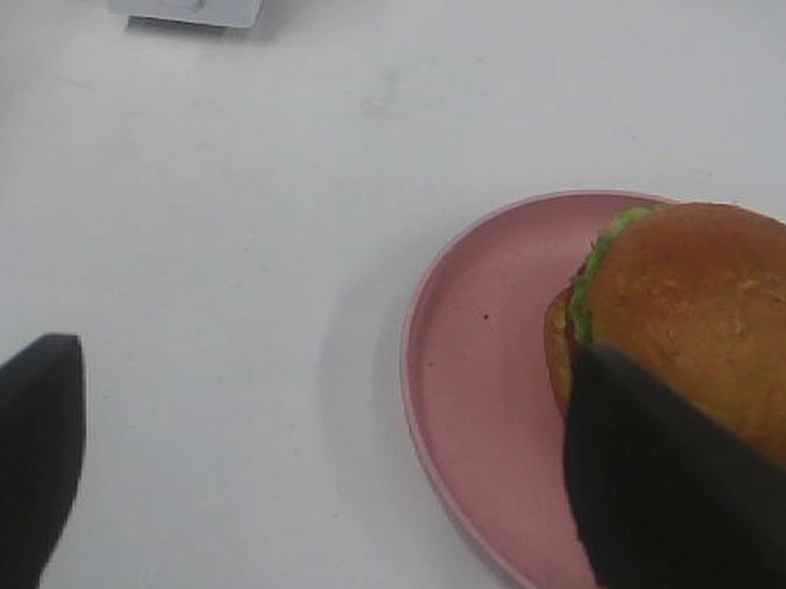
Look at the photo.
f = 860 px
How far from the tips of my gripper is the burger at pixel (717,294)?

~23cm.

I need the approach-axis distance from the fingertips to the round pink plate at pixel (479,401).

~21cm.

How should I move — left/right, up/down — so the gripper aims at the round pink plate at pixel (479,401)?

7cm to the right and 15cm down.

